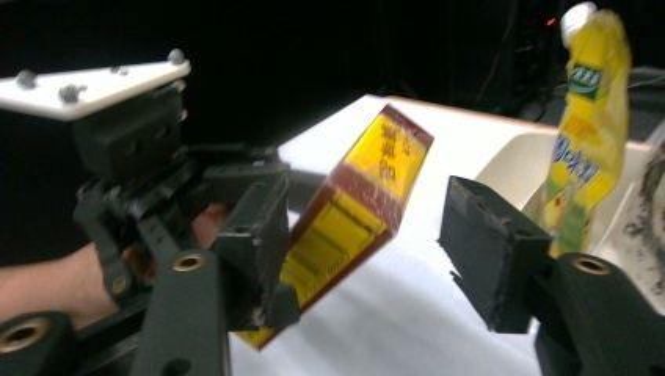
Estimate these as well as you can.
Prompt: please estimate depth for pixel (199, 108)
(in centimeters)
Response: approximately 108.5 centimeters

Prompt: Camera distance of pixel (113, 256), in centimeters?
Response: approximately 14.0 centimeters

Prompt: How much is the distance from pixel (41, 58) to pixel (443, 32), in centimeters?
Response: approximately 126.5 centimeters

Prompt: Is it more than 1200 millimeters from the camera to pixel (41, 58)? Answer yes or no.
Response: no

